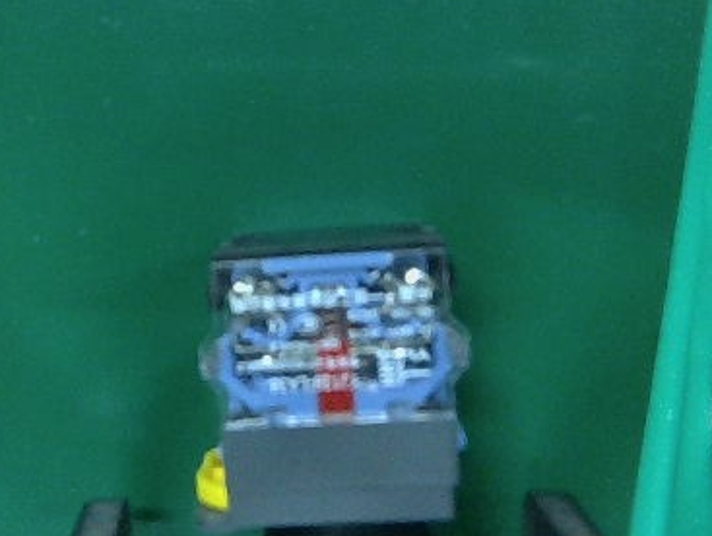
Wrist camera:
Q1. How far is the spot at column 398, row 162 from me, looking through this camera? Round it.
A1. 15 cm.

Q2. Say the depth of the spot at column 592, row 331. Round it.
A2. 15 cm.

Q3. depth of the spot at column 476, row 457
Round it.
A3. 16 cm.

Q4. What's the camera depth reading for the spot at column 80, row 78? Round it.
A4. 14 cm.

